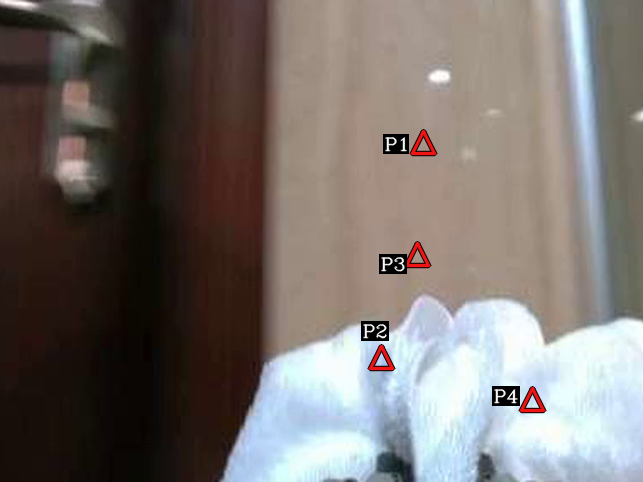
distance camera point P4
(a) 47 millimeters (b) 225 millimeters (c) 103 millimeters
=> (b) 225 millimeters
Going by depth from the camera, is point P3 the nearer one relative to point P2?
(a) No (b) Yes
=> (a) No
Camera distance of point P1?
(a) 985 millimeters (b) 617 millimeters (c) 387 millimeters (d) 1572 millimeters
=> (b) 617 millimeters
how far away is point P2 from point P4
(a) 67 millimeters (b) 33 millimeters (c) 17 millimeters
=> (a) 67 millimeters
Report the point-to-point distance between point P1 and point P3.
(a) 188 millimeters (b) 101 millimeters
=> (b) 101 millimeters
